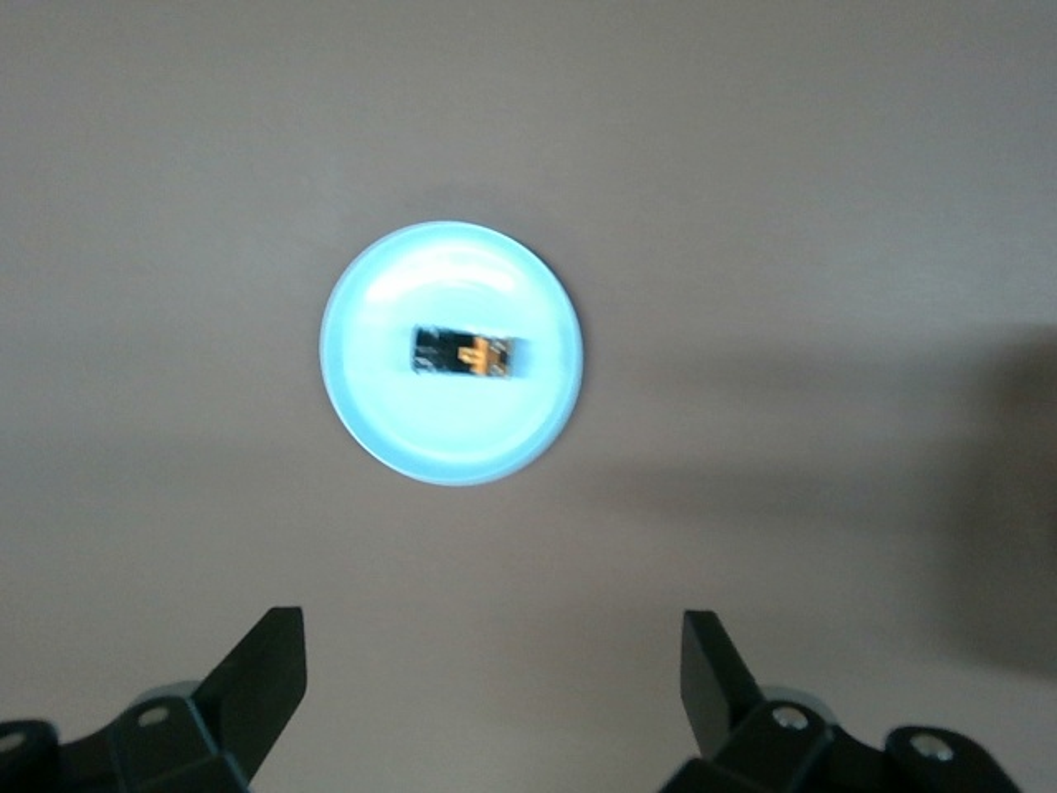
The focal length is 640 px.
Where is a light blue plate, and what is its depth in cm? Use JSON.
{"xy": [456, 276], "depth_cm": 45.2}
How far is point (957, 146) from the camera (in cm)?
42.4
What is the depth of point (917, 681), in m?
0.48
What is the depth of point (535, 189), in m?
0.45
